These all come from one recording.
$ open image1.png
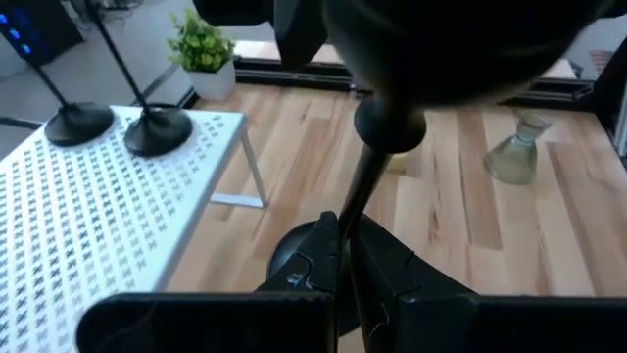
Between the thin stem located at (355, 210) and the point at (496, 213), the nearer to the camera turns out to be the thin stem located at (355, 210).
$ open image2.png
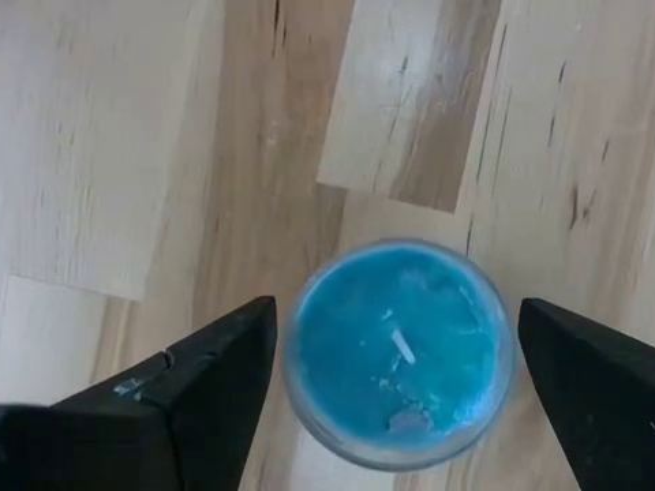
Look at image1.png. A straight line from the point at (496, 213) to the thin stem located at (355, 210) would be four hundred four millimetres long.
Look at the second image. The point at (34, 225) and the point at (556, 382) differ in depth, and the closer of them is the point at (556, 382).
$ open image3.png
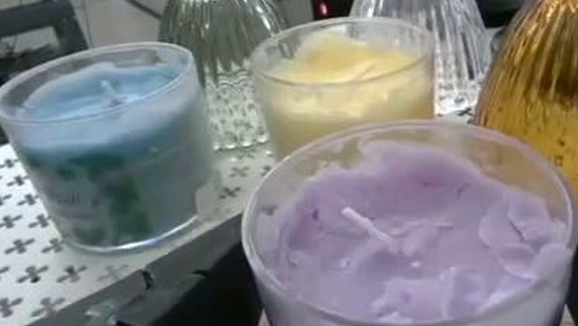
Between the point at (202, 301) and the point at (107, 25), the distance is four thousand two hundred thirty millimetres.
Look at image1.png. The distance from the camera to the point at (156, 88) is two thousand three hundred forty-two millimetres.
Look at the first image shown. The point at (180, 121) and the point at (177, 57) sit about three hundred five millimetres from each other.
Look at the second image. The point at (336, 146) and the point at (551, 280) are eighty millimetres apart.
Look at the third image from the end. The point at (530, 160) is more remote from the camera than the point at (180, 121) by one hundred eleven millimetres.
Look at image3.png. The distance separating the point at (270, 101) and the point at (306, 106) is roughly twelve millimetres.
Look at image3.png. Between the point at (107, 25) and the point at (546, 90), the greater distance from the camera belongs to the point at (107, 25).
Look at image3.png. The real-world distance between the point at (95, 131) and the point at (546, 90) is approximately one hundred seventeen millimetres.
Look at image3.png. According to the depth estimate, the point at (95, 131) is one hundred thirty-five millimetres from the camera.
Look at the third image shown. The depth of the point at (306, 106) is one hundred thirty-seven millimetres.
